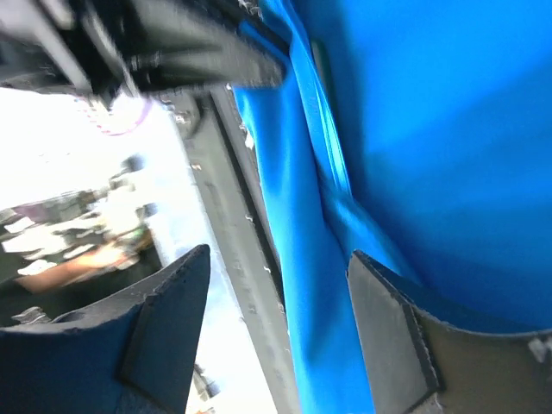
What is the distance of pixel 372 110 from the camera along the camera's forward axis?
15.3cm

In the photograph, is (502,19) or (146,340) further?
(502,19)

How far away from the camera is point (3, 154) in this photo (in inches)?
68.63

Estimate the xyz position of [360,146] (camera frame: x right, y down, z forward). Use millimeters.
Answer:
(40, -32, 165)

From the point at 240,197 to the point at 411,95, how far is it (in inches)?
7.83

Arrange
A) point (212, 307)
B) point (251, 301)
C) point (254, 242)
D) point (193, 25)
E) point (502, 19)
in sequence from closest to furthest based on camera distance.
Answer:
point (502, 19) → point (193, 25) → point (254, 242) → point (251, 301) → point (212, 307)

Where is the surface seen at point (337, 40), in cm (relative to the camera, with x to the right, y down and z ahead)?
(2.7, -8.0, 15.8)

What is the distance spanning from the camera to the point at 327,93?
16.8cm

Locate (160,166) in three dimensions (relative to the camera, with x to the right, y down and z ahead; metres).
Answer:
(-0.192, -0.071, 0.546)

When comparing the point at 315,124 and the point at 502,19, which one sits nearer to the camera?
the point at 502,19

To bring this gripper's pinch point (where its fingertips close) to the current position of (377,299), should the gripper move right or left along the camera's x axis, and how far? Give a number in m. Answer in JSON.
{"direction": "right", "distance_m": 0.032}

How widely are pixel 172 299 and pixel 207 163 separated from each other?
0.269 m

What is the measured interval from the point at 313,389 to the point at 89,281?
1095 mm

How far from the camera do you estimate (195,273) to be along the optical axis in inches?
4.91

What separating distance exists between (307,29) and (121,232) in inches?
35.80

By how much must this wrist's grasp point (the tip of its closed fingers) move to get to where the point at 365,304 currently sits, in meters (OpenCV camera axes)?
(0.032, 0.013, -0.031)

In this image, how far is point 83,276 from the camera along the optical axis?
105.3 centimetres

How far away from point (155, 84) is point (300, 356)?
0.550ft

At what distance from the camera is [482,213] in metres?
0.124

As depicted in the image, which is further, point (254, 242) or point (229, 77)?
point (254, 242)

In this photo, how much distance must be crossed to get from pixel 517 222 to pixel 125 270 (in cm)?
115.0

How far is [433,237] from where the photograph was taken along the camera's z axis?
145 millimetres

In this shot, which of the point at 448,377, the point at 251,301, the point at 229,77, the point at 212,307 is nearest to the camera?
the point at 448,377

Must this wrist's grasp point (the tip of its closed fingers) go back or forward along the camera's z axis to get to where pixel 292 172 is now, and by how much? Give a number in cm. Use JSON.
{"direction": "forward", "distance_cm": 2.5}

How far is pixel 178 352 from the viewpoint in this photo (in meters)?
0.105

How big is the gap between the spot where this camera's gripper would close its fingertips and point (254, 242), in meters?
0.166

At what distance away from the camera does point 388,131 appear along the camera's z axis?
0.149 metres
